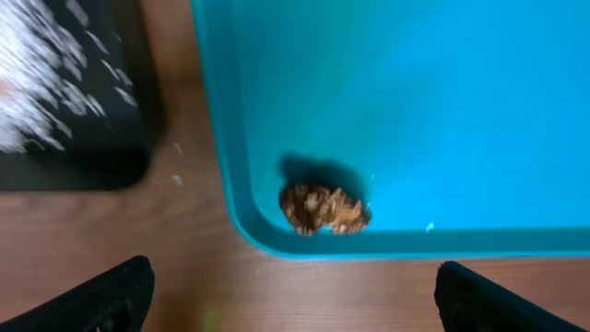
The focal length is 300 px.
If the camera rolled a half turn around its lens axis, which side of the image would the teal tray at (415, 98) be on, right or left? Left.
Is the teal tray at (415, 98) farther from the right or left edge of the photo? Left.
